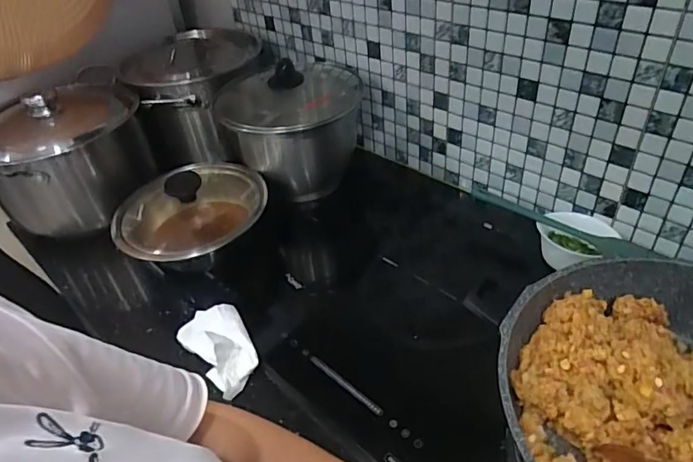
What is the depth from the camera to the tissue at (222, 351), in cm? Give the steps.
Edges: (194, 314), (247, 381)
Actual span across the line of sight: about 11.3 cm
Apparent span = sqrt((247 - 194)^2 + (381 - 314)^2) = 85 px
Focal length: about 480 px
Depth = focal length * actual span / apparent span = 480 * 11.3 / 85 = 63.8 cm
